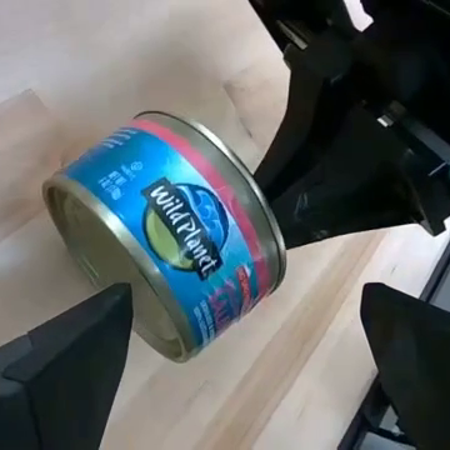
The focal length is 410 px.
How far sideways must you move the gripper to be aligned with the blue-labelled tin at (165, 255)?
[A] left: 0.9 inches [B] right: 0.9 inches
A
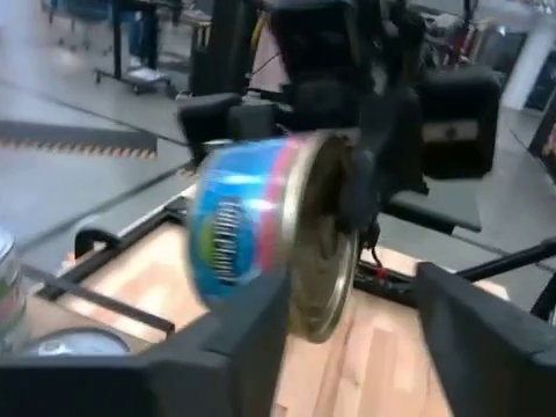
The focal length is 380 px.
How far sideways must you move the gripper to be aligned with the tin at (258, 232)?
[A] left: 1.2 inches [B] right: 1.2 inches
A
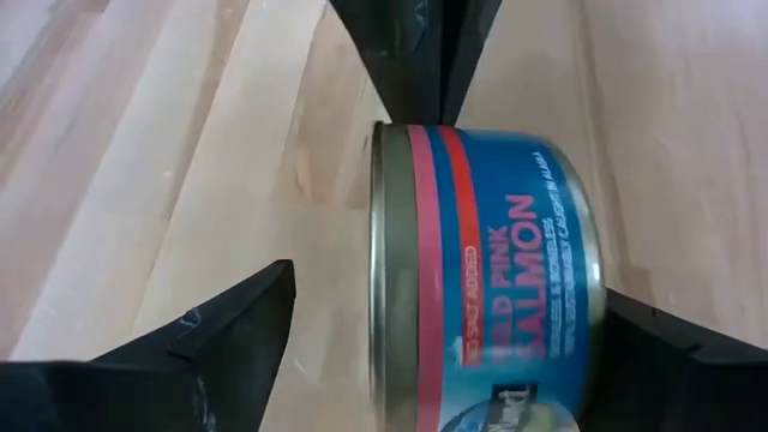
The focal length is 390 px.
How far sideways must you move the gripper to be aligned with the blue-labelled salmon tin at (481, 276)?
right: 0.3 inches
